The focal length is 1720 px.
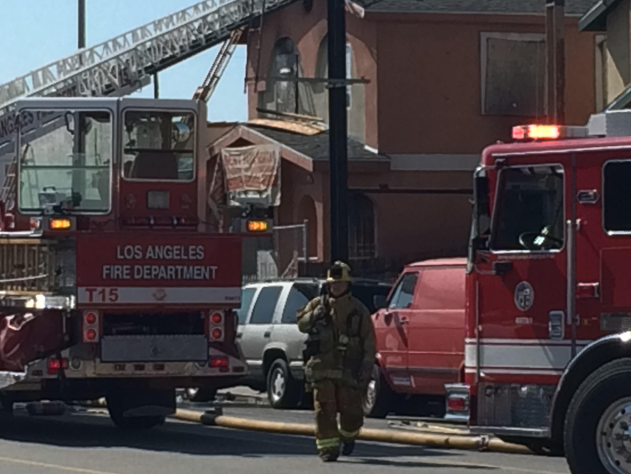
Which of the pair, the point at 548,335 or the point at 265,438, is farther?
the point at 265,438

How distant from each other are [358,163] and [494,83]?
3.85m

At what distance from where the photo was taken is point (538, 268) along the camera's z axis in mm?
12473

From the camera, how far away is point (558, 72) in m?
22.8

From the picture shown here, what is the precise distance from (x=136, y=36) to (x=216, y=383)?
24.1 meters

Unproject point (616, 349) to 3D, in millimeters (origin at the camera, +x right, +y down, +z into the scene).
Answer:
(2071, 776, 11917)

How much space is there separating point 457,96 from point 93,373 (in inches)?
865

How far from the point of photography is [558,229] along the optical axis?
12.4m

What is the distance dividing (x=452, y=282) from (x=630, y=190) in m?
7.90

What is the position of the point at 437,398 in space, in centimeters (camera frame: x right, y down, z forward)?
(146, 192, 2061)

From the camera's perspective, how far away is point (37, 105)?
59.9 ft

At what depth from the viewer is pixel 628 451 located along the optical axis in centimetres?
1182

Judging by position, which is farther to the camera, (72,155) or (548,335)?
(72,155)

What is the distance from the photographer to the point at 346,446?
16.2m

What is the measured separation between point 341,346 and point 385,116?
21.8 m

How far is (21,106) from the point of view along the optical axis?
1817cm

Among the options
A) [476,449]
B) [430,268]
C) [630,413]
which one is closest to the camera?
[630,413]

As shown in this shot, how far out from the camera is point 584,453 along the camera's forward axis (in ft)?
39.2

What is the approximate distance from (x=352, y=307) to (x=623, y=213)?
4781 mm

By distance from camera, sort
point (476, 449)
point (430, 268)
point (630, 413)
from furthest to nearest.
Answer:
point (430, 268)
point (476, 449)
point (630, 413)

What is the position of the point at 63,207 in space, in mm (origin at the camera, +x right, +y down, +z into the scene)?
(-2642, -307, 18029)

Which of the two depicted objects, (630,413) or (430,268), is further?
(430,268)

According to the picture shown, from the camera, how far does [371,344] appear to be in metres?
16.3
